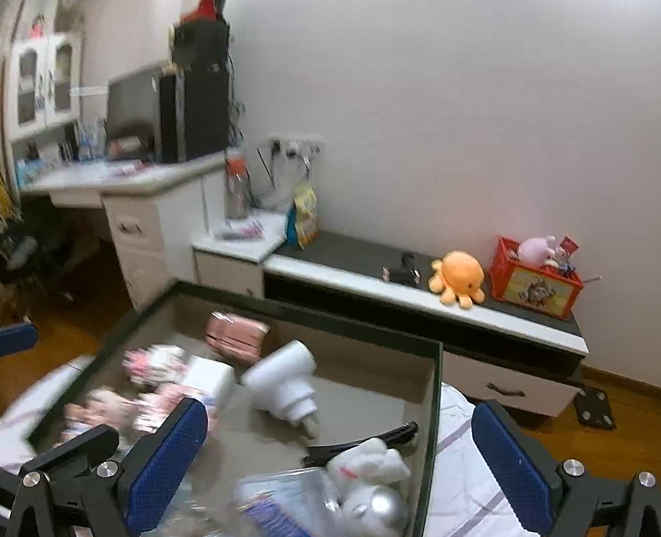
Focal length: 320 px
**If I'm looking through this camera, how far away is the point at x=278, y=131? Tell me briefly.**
The camera is 47.5 inches from the point at x=278, y=131.

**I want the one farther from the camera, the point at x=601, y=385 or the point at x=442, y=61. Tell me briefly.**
the point at x=601, y=385

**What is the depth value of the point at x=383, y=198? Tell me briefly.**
47.3 inches, roughly.

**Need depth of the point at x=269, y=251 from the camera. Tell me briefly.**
I'd estimate 43.6 inches.

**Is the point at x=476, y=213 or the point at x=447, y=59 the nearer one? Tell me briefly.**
Pretty sure it's the point at x=447, y=59.

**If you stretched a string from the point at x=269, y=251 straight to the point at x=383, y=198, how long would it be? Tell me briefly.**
Approximately 18.7 inches.

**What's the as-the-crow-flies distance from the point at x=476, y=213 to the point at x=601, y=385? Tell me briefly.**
My estimate is 45.8 inches.

